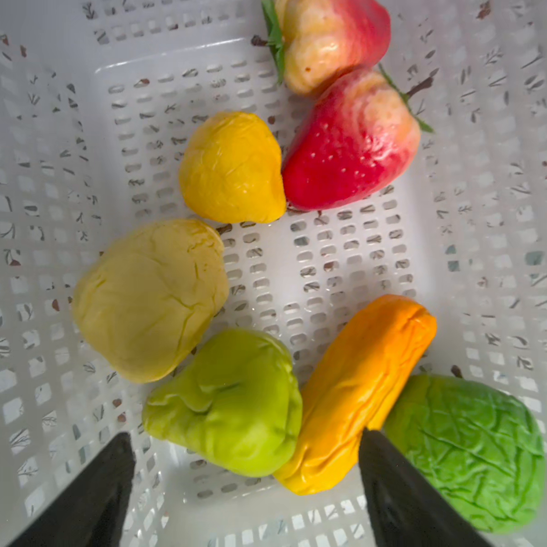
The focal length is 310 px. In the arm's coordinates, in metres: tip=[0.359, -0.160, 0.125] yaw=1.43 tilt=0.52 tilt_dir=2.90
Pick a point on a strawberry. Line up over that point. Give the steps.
Strawberry: at (357, 139)
Going straight down, the gripper lands at: (238, 404)
Offset right in the picture ≈ 0.060 m
Offset up in the picture ≈ 0.117 m
Picture right, in the arm's axes = (cos(yaw), sin(yaw)) = (cos(1.43), sin(1.43)) = (0.140, 0.990)
Picture up, in the arm's axes = (-sin(yaw), cos(yaw)) = (-0.990, 0.140)
Move = offset right × picture right + offset up × picture up = 0.060 × (0.140, 0.990) + 0.117 × (-0.990, 0.140) = (-0.107, 0.076) m
Goal = tip + move = (0.359, -0.160) + (-0.107, 0.076) = (0.252, -0.084) m
Distance to move = √((-0.107)² + 0.076²) = 0.131 m
Lined up already (within 0.02 m)? 0.131 ≥ 0.02, so no
